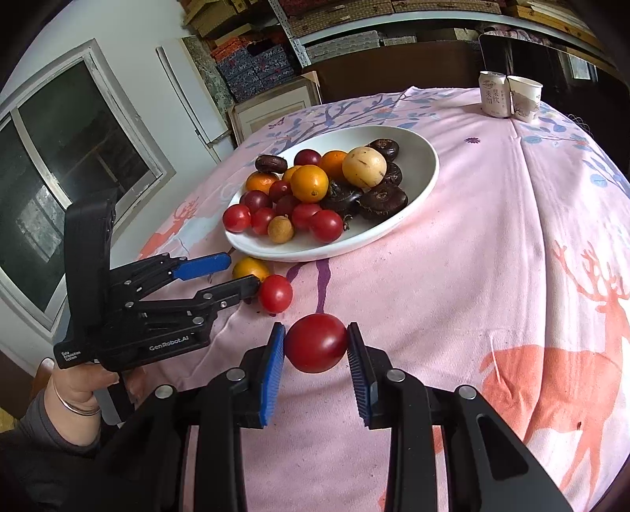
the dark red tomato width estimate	3.4cm.
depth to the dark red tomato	11.1cm.
